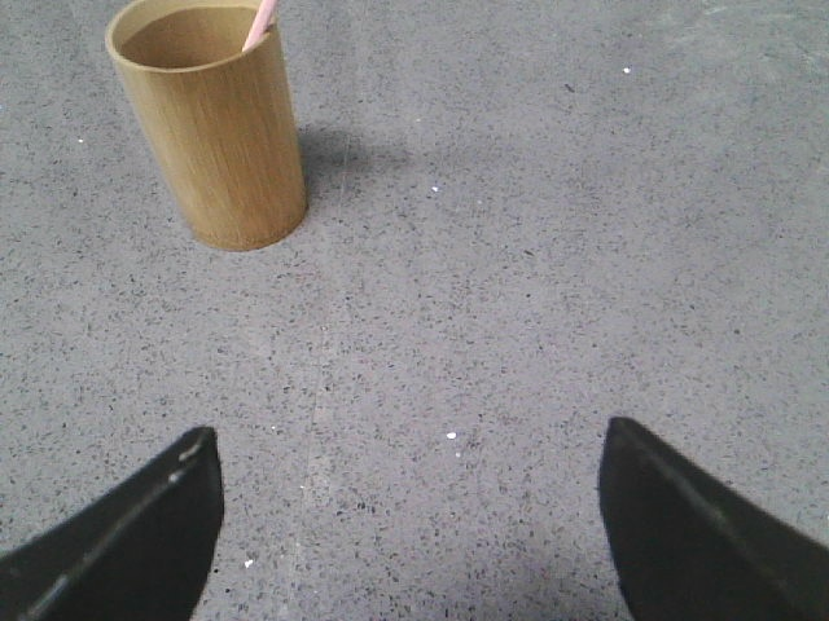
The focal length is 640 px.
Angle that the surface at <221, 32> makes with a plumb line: 5°
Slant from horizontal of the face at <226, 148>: 87°
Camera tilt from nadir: 35°
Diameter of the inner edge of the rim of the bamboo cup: 2.8 in
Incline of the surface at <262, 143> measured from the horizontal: 88°
